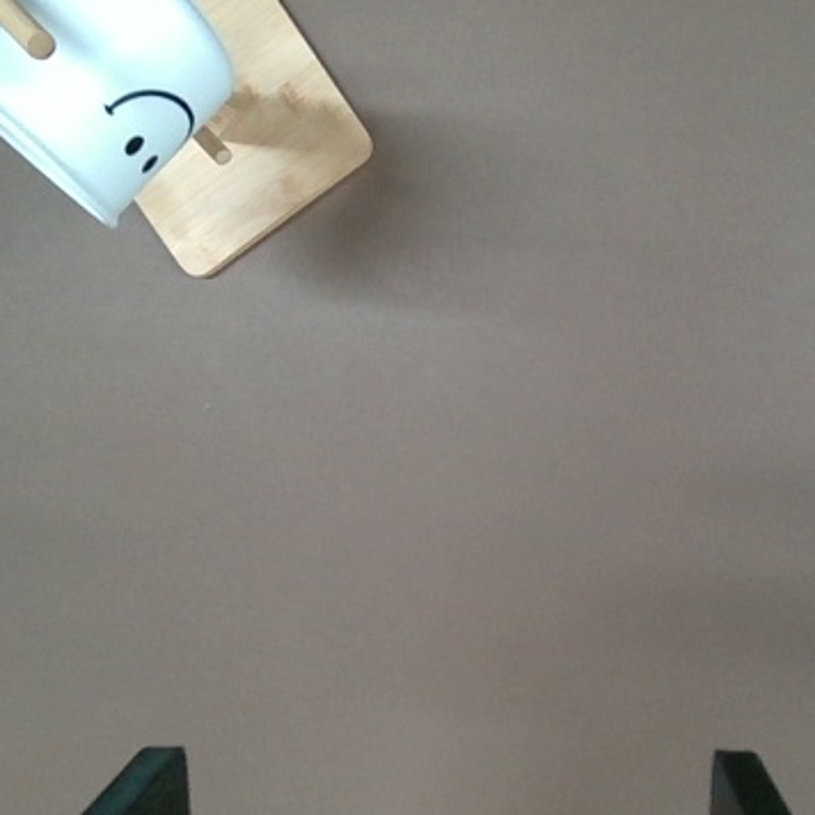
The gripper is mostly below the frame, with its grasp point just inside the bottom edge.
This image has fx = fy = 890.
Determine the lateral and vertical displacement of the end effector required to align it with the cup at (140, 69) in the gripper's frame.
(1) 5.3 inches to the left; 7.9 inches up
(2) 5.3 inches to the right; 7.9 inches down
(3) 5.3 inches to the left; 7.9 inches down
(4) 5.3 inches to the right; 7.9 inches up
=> (1) 5.3 inches to the left; 7.9 inches up
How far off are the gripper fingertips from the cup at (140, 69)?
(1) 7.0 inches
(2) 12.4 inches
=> (2) 12.4 inches
